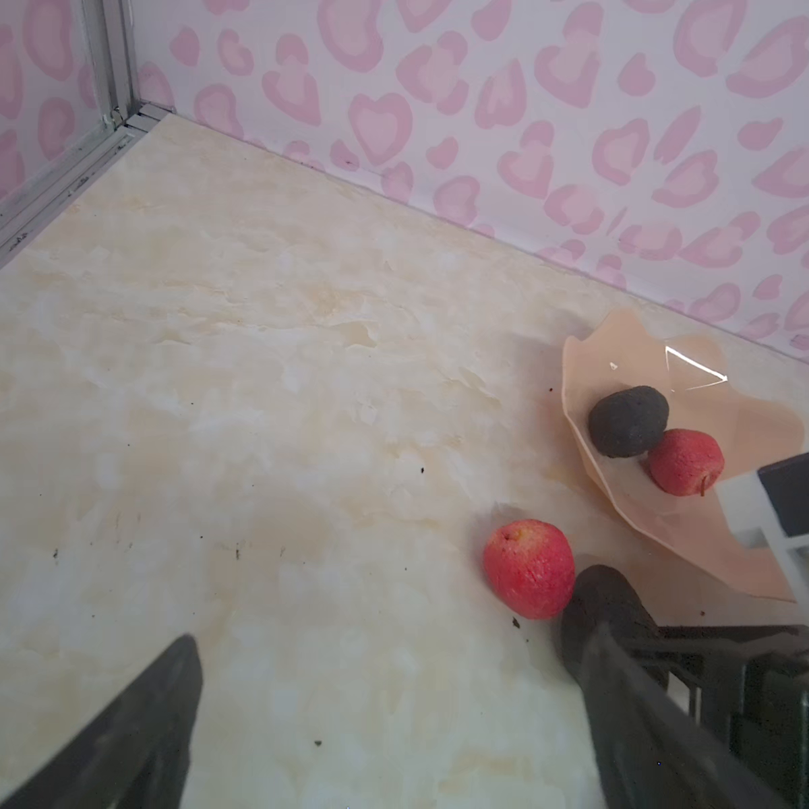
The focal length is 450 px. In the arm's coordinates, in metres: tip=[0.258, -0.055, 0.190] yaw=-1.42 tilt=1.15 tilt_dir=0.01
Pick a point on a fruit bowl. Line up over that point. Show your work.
Fruit bowl: pixel (622, 358)
Where the gripper would land: (278, 736)
Offset right in the picture: about 0.294 m
Offset up in the picture: about 0.291 m
Picture right, in the arm's axes = (cos(yaw), sin(yaw)) = (cos(-1.42), sin(-1.42)) = (0.150, -0.989)
Picture up, in the arm's axes = (-sin(yaw), cos(yaw)) = (0.989, 0.150)
Move = offset right * picture right + offset up * picture up = 0.294 * (0.150, -0.989) + 0.291 * (0.989, 0.150) = (0.332, -0.247) m
Target = tip + move = (0.258, -0.055) + (0.332, -0.247) = (0.590, -0.302) m
Distance to move = sqrt(0.332^2 + (-0.247)^2) = 0.414 m
Already lined up (within 0.02 m)? 0.414 >= 0.02, so no
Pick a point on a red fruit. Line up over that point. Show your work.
Red fruit: pixel (528, 557)
Where the gripper would land: (278, 736)
Offset right in the picture: about 0.132 m
Offset up in the picture: about 0.081 m
Picture right, in the arm's axes = (cos(yaw), sin(yaw)) = (cos(-1.42), sin(-1.42)) = (0.150, -0.989)
Picture up, in the arm's axes = (-sin(yaw), cos(yaw)) = (0.989, 0.150)
Move = offset right * picture right + offset up * picture up = 0.132 * (0.150, -0.989) + 0.081 * (0.989, 0.150) = (0.100, -0.118) m
Target = tip + move = (0.258, -0.055) + (0.100, -0.118) = (0.358, -0.173) m
Distance to move = sqrt(0.100^2 + (-0.118)^2) = 0.155 m
Already lined up (within 0.02 m)? 0.155 >= 0.02, so no
